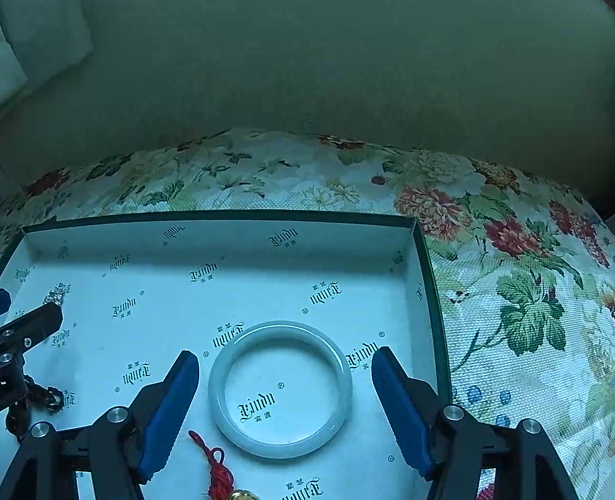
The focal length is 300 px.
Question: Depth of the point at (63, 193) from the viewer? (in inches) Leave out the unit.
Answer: 11.8

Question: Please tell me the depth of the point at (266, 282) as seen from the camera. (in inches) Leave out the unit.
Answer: 6.9

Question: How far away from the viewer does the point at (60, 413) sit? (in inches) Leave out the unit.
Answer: 4.4

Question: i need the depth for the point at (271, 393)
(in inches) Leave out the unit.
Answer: 5.2

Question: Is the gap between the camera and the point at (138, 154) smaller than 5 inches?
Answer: no

